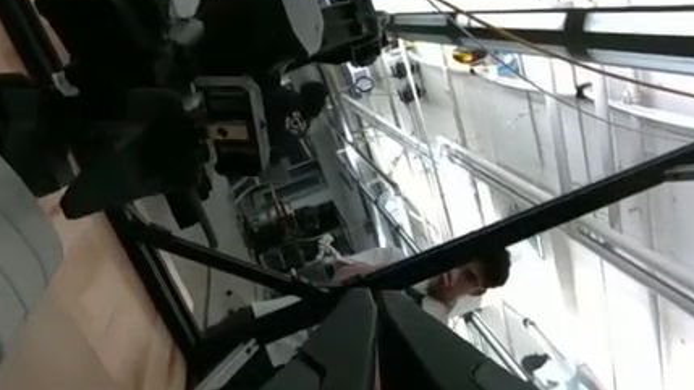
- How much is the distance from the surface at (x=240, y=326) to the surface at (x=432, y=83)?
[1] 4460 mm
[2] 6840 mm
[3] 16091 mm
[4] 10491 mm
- [1]
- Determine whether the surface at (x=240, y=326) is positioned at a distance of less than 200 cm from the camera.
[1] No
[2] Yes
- [2]
